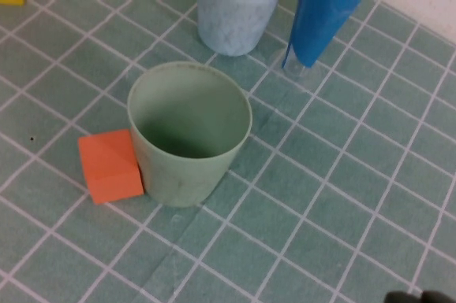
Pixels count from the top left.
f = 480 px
What gripper opening do I need for the green cup seen at (x=189, y=110), in m? Tell me briefly.
Somewhere near 0.078 meters.

Estimate depth: the green cup seen at (x=189, y=110). [m] Tell me briefly.
About 0.349 meters.

